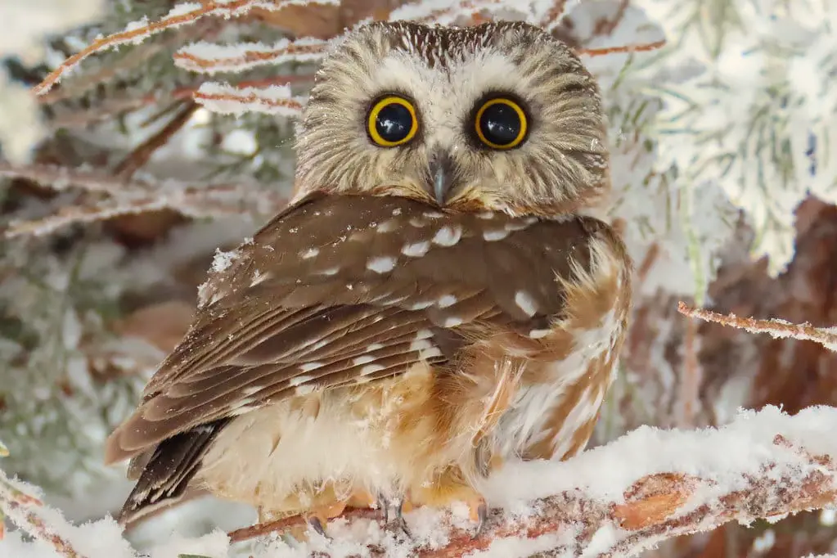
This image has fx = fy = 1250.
sensor-to-owl at 402,290 distance:
32.5 cm
Euclidean the point at 552,445–the owl at 402,290:
6.7 cm
sensor-to-point at 504,121 distance:
37.6 cm
viewer distance to the point at 552,445:
35.3 cm
the point at 218,343 distance to camera:
31.9 cm
3D dist the point at 218,343 to the point at 504,121:
11.5 cm
sensor-to-point at 512,200 distance:
37.6 cm
